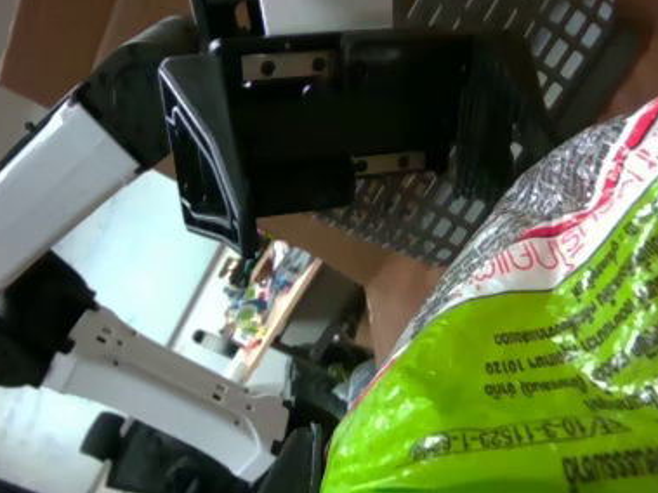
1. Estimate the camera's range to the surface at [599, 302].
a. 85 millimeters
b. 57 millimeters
a
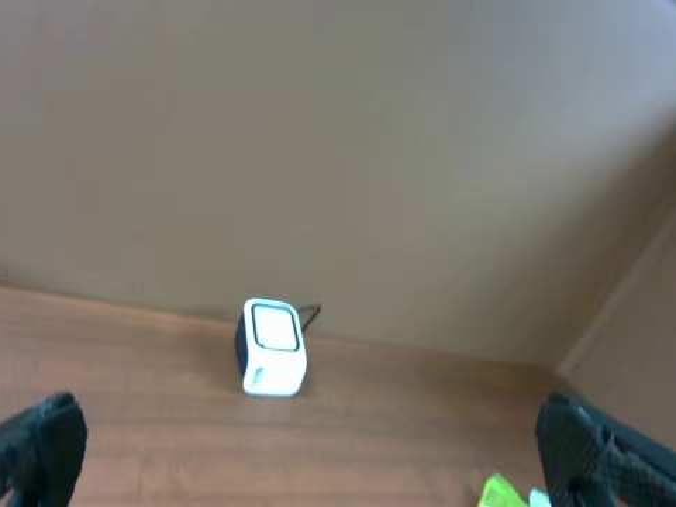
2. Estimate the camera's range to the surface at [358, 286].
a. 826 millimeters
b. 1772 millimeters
a
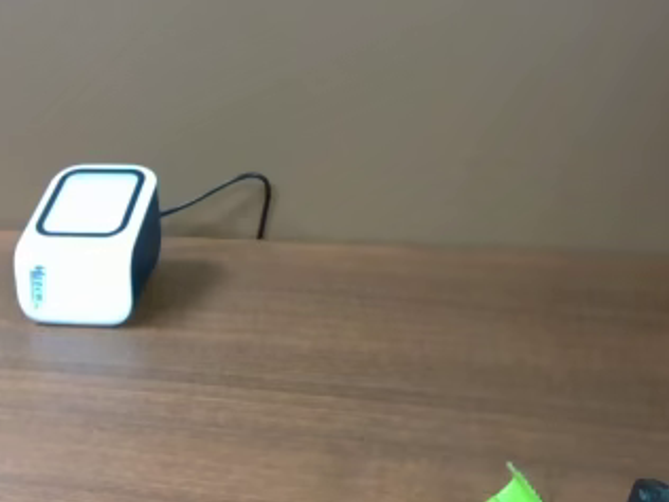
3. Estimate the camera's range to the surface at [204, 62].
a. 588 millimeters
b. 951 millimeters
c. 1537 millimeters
a
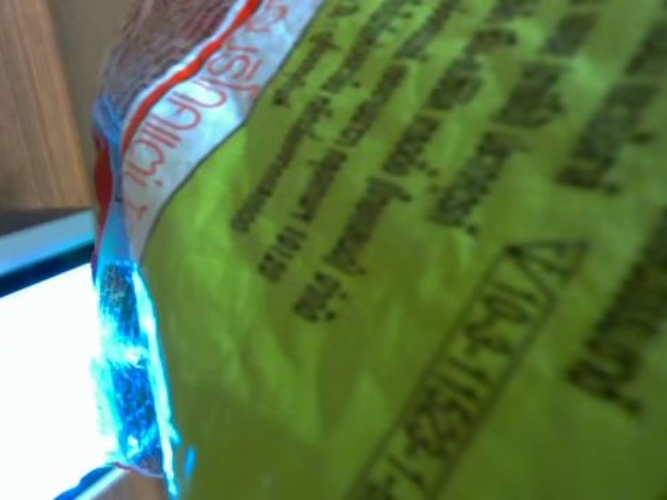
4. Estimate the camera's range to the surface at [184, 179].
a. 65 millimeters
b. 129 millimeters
a
